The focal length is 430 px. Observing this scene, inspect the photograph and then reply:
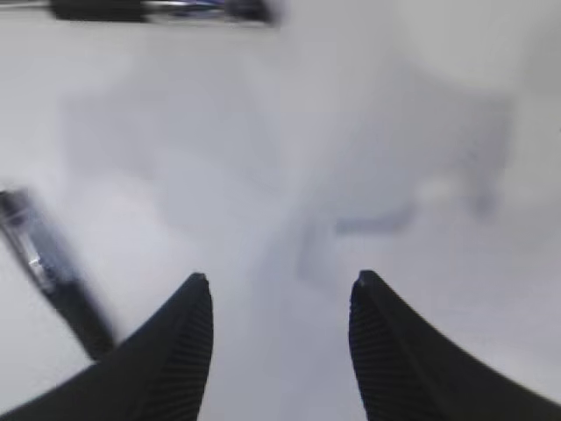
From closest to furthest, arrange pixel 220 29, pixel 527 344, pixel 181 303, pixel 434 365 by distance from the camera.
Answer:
pixel 434 365
pixel 181 303
pixel 220 29
pixel 527 344

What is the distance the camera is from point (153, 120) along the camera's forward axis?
142mm

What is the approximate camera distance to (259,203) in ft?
0.488

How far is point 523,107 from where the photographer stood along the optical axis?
14.2 centimetres

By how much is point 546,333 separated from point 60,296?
0.178 metres

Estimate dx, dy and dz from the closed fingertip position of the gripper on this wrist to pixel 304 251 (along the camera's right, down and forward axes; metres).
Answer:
(0.009, -0.005, 0.031)

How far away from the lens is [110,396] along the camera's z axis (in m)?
0.065

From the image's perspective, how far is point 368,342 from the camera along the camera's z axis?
0.099 meters

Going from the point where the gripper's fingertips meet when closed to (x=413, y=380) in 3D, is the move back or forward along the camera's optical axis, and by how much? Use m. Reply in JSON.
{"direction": "back", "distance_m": 0.051}

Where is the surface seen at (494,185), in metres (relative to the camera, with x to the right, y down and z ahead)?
(0.072, -0.003, 0.147)

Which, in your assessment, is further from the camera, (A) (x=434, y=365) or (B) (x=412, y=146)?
(B) (x=412, y=146)

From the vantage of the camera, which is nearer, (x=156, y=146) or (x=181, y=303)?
(x=181, y=303)

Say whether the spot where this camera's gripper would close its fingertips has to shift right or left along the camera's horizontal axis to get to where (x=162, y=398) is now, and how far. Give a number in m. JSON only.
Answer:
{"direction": "left", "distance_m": 0.019}

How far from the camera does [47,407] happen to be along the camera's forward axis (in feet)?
0.204

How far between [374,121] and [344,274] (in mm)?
55

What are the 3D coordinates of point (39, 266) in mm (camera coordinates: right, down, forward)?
(-86, 26, 154)

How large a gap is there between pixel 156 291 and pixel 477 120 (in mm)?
125

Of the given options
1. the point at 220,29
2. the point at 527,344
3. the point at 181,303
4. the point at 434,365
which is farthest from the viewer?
the point at 527,344

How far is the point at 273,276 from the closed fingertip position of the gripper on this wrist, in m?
0.034

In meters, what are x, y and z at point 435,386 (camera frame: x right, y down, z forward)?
(0.024, 0.030, 0.067)

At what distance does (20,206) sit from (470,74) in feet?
0.514

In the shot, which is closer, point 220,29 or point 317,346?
point 220,29

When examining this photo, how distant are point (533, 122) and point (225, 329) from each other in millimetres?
128

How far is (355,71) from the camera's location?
139 millimetres

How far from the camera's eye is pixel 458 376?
70 mm

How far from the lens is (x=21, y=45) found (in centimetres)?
13.7
